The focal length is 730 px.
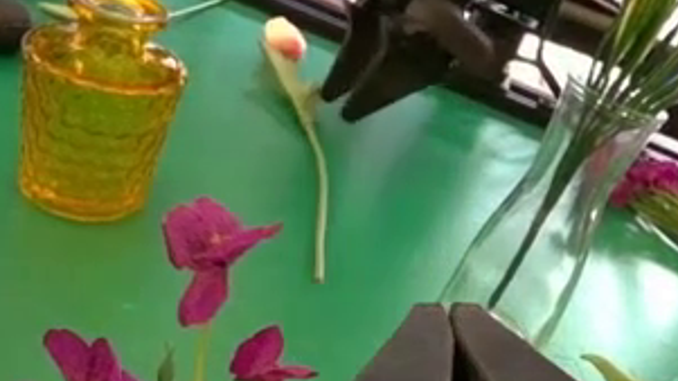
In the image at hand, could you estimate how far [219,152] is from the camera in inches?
18.33

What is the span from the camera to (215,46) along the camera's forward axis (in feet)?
2.040

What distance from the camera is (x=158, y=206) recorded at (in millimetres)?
390

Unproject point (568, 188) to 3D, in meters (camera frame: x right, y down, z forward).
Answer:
(0.097, -0.001, 0.306)

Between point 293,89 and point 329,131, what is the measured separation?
0.061m

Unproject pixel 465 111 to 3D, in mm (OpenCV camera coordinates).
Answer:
(121, -75, 700)

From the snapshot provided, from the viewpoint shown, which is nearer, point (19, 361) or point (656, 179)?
point (19, 361)

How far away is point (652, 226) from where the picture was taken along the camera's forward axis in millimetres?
595

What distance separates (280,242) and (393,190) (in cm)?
12.6

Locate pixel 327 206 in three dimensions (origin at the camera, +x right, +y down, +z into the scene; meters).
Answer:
(-0.007, 0.010, 0.451)

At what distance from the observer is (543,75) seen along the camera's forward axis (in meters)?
0.749

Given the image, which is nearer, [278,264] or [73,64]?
[73,64]

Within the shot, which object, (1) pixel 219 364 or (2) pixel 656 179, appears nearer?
(1) pixel 219 364

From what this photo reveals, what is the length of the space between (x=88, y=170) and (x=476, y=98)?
1.568 ft

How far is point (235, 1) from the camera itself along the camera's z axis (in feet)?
2.471

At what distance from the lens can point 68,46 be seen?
13.09 inches

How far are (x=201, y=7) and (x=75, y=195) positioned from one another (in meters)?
0.386

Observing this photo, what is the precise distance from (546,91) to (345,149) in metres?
0.311

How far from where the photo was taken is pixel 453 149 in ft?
1.986

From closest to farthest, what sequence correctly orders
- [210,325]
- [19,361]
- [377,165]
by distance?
1. [19,361]
2. [210,325]
3. [377,165]

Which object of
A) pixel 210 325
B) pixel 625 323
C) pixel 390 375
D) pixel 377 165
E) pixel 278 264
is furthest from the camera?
pixel 377 165

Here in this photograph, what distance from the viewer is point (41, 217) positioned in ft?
1.147

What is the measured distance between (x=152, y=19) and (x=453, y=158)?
1.012 feet
